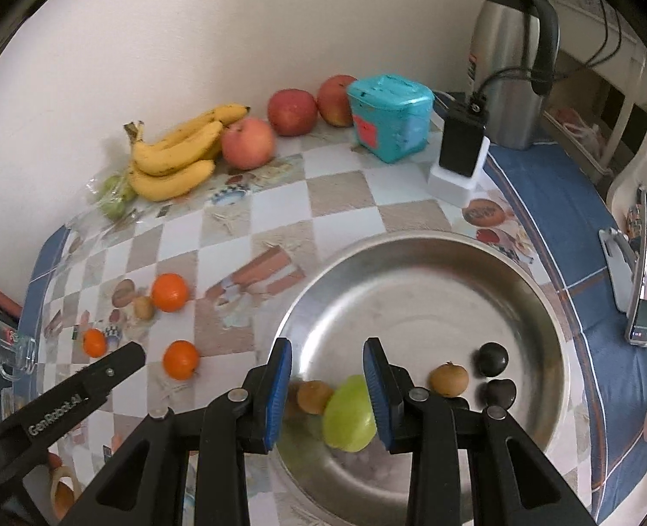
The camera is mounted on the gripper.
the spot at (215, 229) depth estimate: 286 millimeters
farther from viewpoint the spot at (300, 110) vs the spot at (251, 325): the spot at (300, 110)
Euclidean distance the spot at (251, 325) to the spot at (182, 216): 192 millimeters
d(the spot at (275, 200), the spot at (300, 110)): 143 millimeters
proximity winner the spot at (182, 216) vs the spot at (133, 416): the spot at (133, 416)
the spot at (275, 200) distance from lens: 290 millimeters
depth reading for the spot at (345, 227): 254 millimeters
